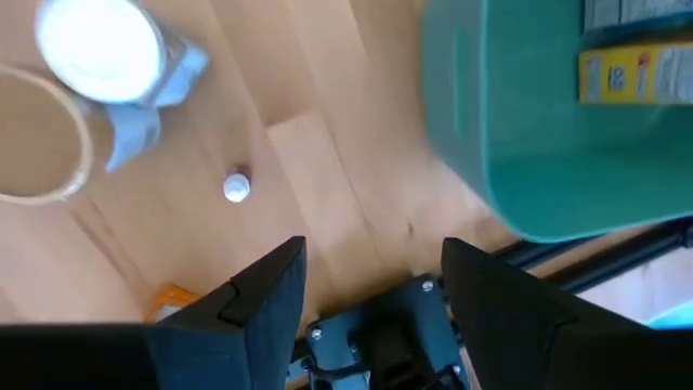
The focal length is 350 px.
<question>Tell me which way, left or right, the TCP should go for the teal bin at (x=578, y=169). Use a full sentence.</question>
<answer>The teal bin at (x=578, y=169) is positioned to the gripper's right.</answer>
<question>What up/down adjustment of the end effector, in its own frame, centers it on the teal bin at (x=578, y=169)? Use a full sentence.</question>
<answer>The TCP, moving up or down in gripper coordinates to center on the teal bin at (x=578, y=169), needs to go 2.8 cm down.</answer>
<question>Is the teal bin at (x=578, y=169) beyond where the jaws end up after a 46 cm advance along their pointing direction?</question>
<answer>No.</answer>
